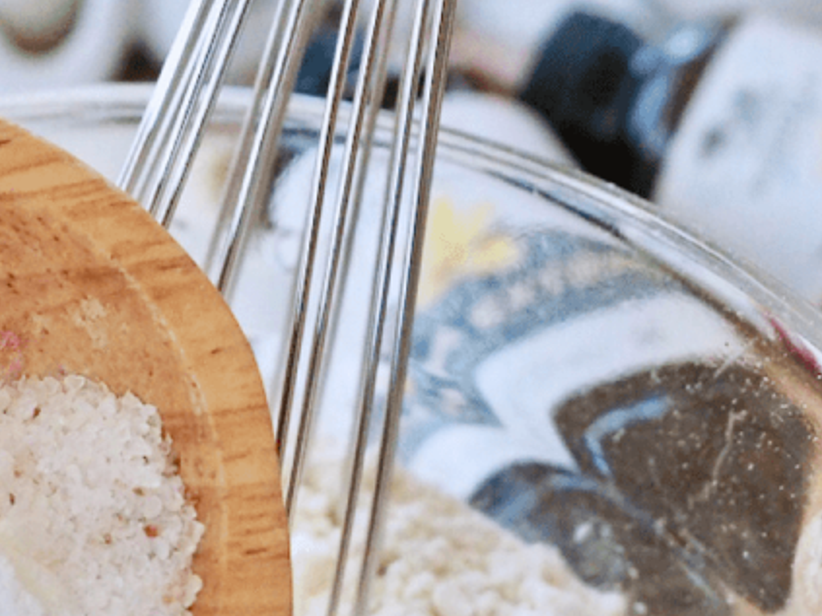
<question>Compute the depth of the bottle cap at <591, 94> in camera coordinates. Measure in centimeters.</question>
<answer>About 45.6 centimetres from the camera.</answer>
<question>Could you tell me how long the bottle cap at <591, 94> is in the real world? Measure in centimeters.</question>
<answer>I'd put the bottle cap at <591, 94> at 3.6 centimetres.</answer>
